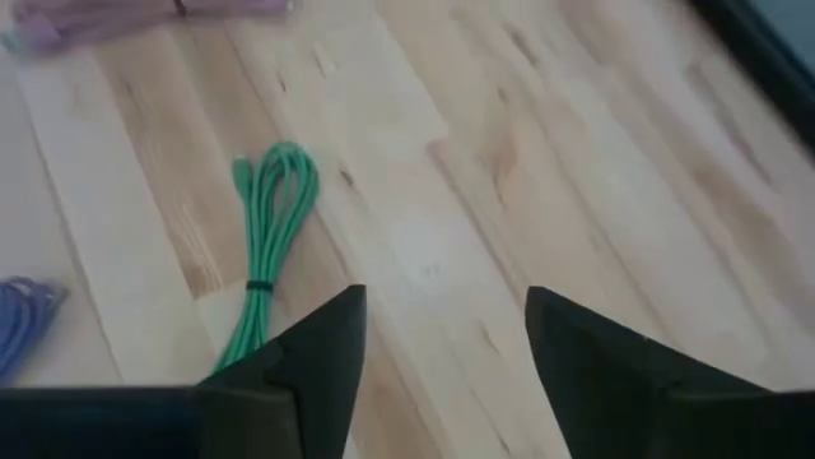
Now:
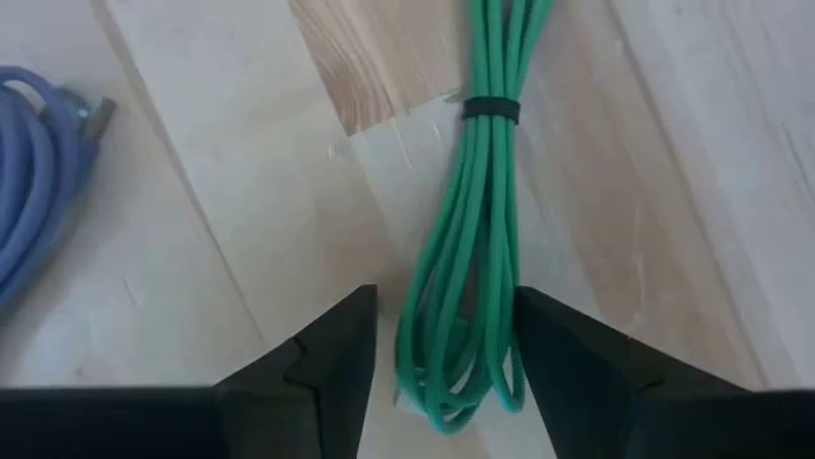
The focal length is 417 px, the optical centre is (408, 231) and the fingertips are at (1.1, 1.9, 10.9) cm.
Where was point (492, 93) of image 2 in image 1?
[260, 278]
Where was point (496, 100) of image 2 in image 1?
[260, 281]
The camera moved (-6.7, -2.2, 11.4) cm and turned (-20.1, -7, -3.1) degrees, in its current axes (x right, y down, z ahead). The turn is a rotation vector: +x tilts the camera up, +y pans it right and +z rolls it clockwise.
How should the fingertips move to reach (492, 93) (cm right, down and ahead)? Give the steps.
Match in image 1: (260, 278)
Lens distortion: small
Without the rotation = (260, 278) rotated by (20.1, 7, 3.1) degrees = (314, 124)
Disparity in x = 314 - 492 = -178 px
Pixels from centre = 314 - 408 = -94 px
Depth = (focal length * move right - pixels from centre * move ahead) / disparity = (417 * (-6.7) - (-94) * 11.4) / (-178) = (-2793.9 - (-1071.6)) / (-178) = -1722.3 / (-178) = 9.7 cm
Right of the camera = (x - centre x) * depth / focal length = (492 - 408) * 9.7 / 417 = 2.0 cm
Down from the camera = (y - centre y) * depth / focal length = (93 - 231) * 9.7 / 417 = -3.2 cm
Offset = (right, down, depth) - fingertips = (2.0, -3.2, 9.7) - (1.1, 1.9, 10.9) = (0.9, -5.1, -1.2) cm
Between the fingers? no
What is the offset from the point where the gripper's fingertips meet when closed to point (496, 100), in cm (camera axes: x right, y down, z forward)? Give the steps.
Match in image 1: (260, 281)
Lens distortion: small
Without the rotation = (260, 281) rotated by (20.1, 7, 3.1) degrees = (315, 127)
Disparity in x = 315 - 496 = -181 px
Pixels from centre = 315 - 408 = -93 px
Depth = (focal length * move right - pixels from centre * move ahead) / disparity = (417 * (-6.7) - (-93) * 11.4) / (-181) = (-2793.9 - (-1060.2)) / (-181) = -1733.7 / (-181) = 9.6 cm
Right of the camera = (x - centre x) * depth / focal length = (496 - 408) * 9.6 / 417 = 2.0 cm
Down from the camera = (y - centre y) * depth / focal length = (100 - 231) * 9.6 / 417 = -3.0 cm
Offset = (right, down, depth) - fingertips = (2.0, -3.0, 9.6) - (1.1, 1.9, 10.9) = (0.9, -4.9, -1.3) cm
Between the fingers? no
